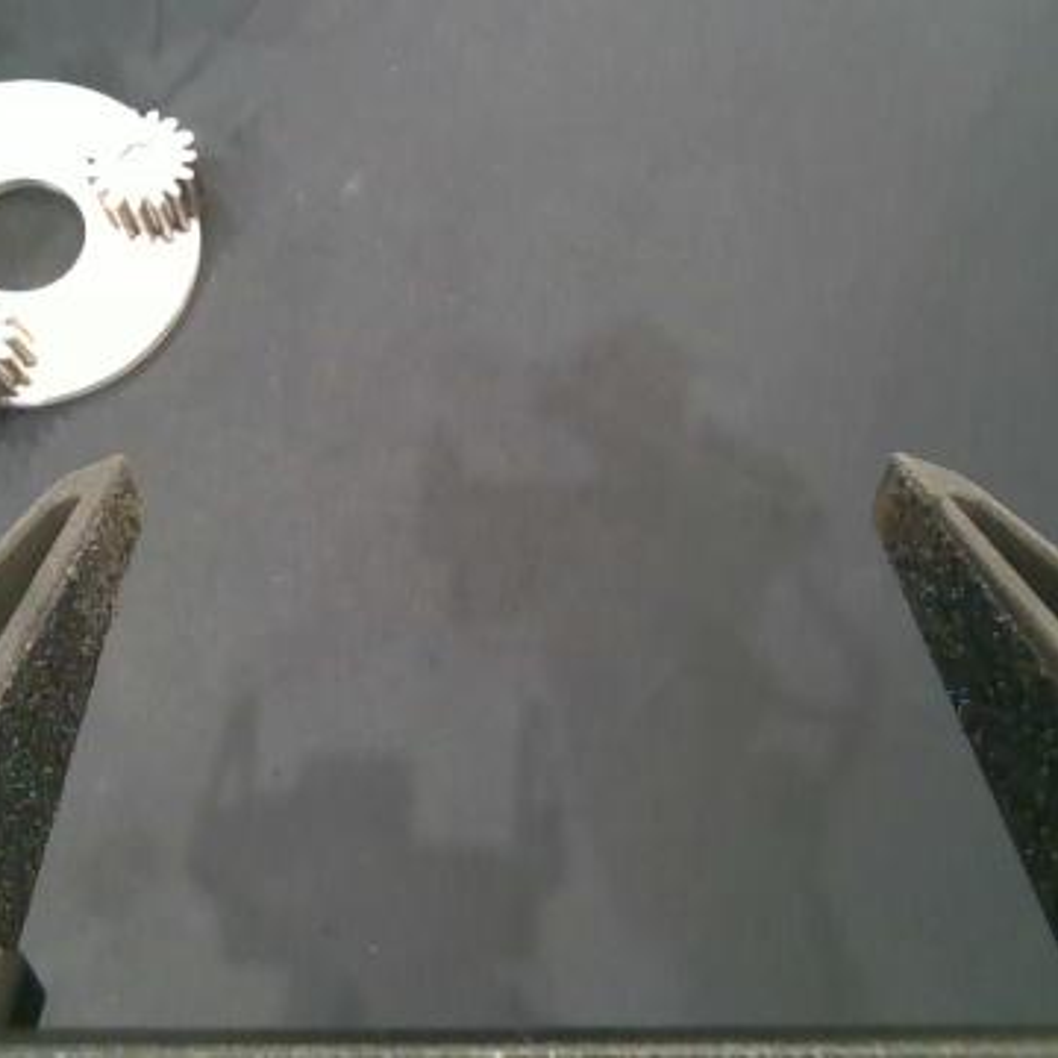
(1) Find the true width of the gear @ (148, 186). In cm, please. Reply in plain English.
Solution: My estimate is 4 cm.
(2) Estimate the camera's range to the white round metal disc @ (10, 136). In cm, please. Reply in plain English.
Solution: Its depth is about 38 cm.
